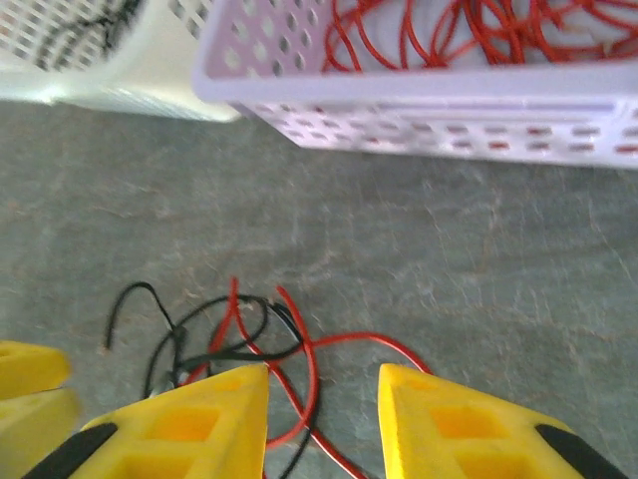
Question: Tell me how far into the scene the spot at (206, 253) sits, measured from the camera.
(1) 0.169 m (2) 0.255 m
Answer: (2)

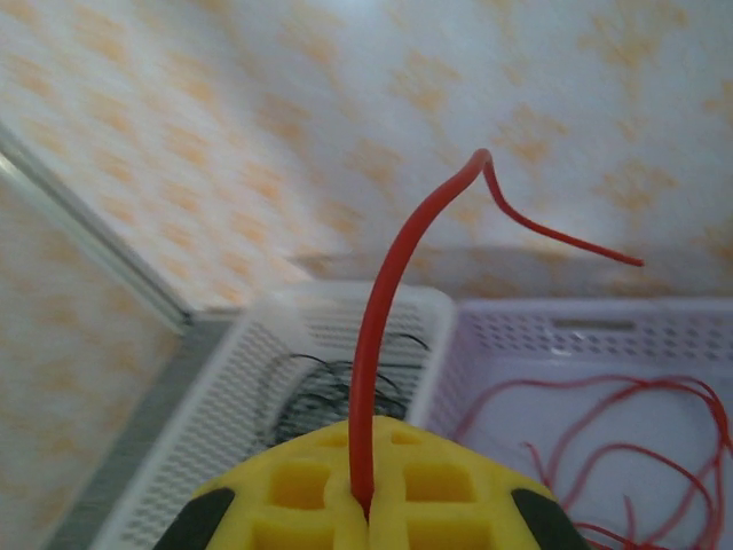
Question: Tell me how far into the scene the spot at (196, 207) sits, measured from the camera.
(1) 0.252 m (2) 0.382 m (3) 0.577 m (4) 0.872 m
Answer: (3)

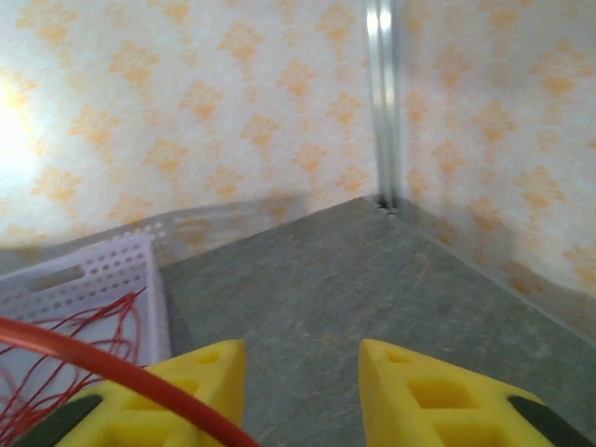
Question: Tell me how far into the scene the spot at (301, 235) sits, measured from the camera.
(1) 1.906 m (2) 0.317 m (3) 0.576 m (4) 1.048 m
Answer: (3)

